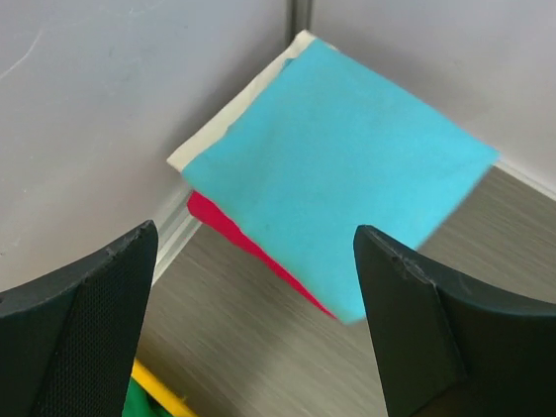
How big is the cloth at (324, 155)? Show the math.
Real span ≈ 23.2 cm
Edge pixels: (256, 98), (423, 240)
Apparent span = sqrt((423 - 256)^2 + (240 - 98)^2) = 219 px
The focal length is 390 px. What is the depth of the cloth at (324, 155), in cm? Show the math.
Depth = focal length * real span / apparent span = 390 * 23.2 / 219 = 41.3 cm
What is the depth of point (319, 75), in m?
0.44
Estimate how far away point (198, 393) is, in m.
0.45
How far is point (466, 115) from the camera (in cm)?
50.4
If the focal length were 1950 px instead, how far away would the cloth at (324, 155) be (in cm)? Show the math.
Depth = focal length * real span / apparent span = 1950 * 23.2 / 219 = 206.6 cm
